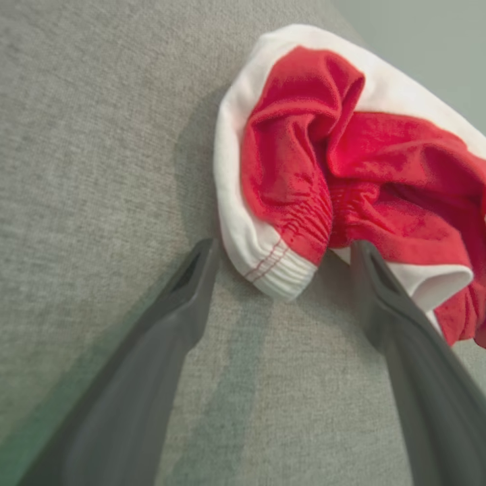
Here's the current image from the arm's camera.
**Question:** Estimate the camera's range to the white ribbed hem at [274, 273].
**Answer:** roughly 100 mm

